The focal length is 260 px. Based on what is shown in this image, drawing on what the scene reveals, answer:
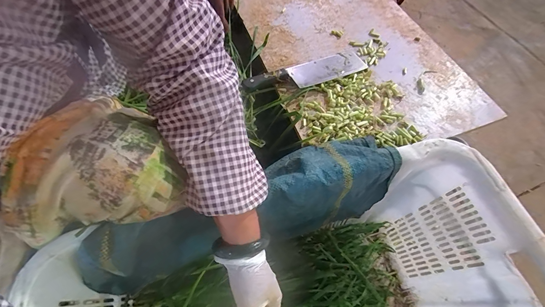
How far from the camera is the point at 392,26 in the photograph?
65.5 cm

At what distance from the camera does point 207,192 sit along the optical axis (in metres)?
0.288

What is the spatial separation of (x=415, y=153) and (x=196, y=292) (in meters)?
0.481

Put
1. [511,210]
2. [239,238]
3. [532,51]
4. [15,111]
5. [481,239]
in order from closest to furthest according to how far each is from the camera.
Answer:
[15,111] → [239,238] → [511,210] → [481,239] → [532,51]

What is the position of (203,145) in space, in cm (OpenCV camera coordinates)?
(-7.7, -0.9, 29.2)

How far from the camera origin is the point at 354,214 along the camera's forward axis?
58.8cm

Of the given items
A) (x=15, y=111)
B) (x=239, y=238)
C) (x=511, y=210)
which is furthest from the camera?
(x=511, y=210)

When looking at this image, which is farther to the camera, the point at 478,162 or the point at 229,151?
the point at 478,162

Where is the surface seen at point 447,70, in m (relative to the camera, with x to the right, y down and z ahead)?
(0.400, -0.190, 0.597)

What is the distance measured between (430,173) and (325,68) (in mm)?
297

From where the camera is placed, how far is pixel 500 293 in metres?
0.425

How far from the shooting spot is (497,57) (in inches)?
46.71

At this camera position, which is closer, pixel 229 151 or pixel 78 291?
pixel 229 151

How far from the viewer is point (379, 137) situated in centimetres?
48.6

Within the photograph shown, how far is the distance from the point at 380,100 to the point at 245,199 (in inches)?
15.04

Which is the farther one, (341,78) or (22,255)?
(341,78)

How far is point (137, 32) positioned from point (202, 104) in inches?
3.48

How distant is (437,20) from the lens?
1.286 metres

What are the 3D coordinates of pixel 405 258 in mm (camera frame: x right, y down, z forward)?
(330, 259, 646)

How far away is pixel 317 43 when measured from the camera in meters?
0.615

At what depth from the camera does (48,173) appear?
0.274 metres

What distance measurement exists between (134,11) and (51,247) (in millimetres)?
308

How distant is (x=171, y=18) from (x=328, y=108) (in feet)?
1.146
